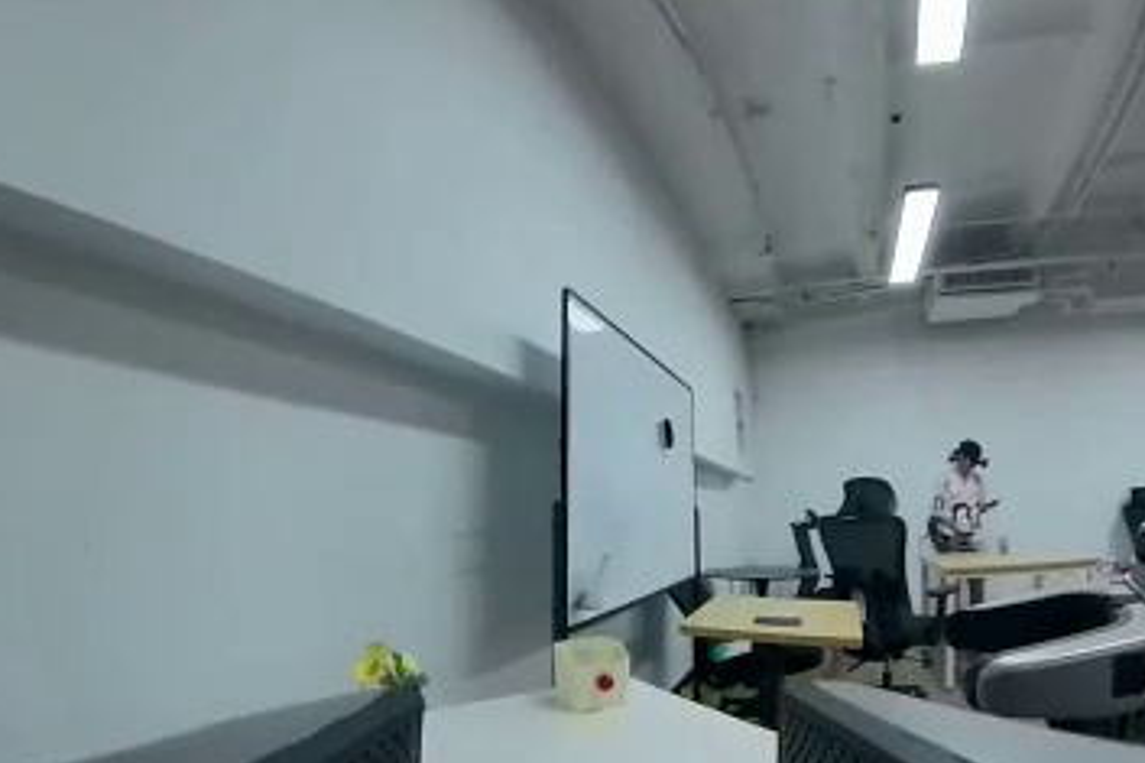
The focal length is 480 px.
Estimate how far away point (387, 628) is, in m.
1.04
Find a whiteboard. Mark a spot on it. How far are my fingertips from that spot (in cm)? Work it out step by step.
Where the fingertips would meet: pixel (635, 661), depth ≈ 11.0 cm
Whiteboard: pixel (627, 417), depth ≈ 163.2 cm
Ahead = object depth − fingertip depth = 163.2 − 11.0 = 152.2 cm
Right of the fingertips ≈ 7.7 cm
Down from the fingertips ≈ -12.5 cm
Distance = √(ahead² + right² + down²) = √(152.2² + 7.7² + (-12.5)²) = 152.9 cm
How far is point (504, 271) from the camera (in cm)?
133.7
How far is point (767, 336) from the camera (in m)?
5.07
